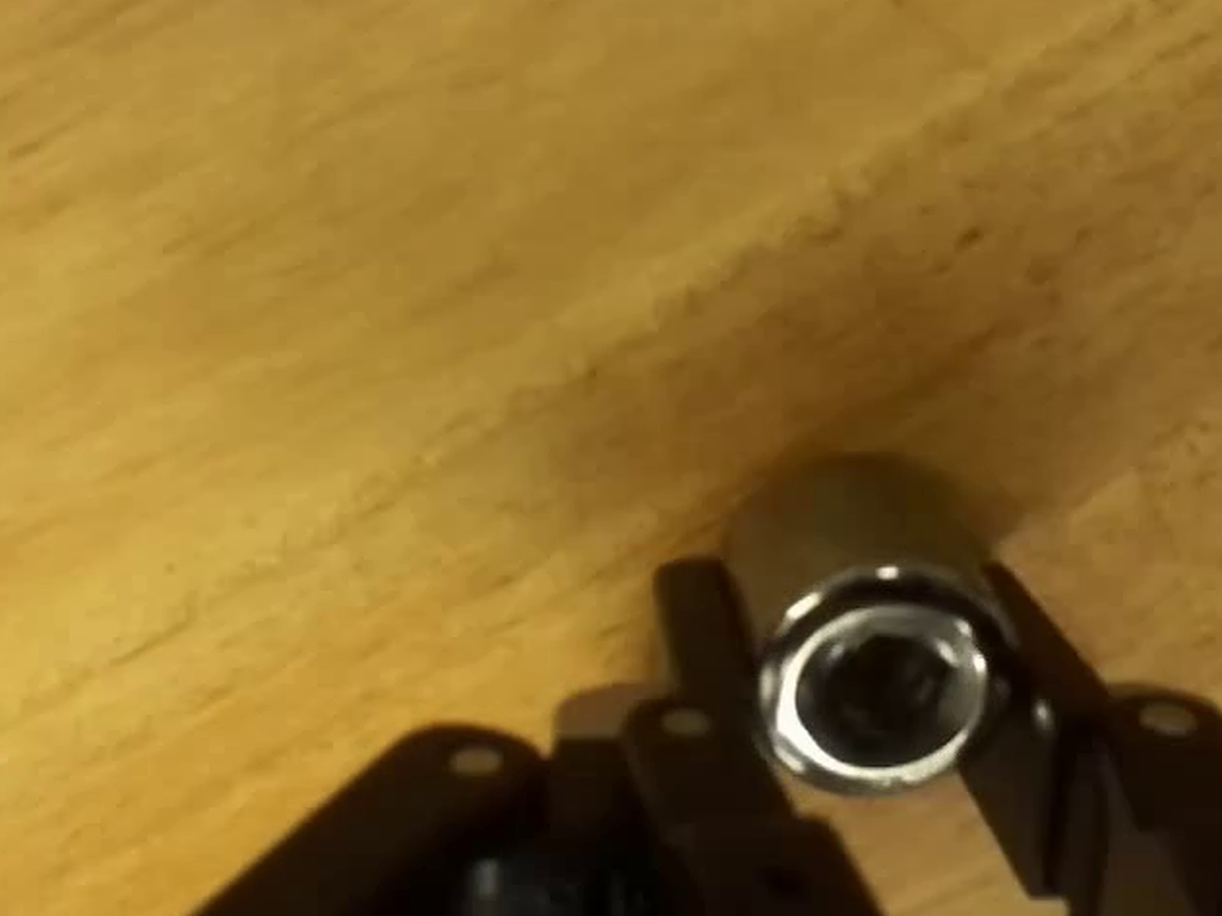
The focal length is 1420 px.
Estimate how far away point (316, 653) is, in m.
0.176
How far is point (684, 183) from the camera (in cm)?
15.5
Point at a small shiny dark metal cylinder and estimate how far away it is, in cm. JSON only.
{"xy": [858, 552], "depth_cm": 14.6}
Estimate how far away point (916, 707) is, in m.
0.147
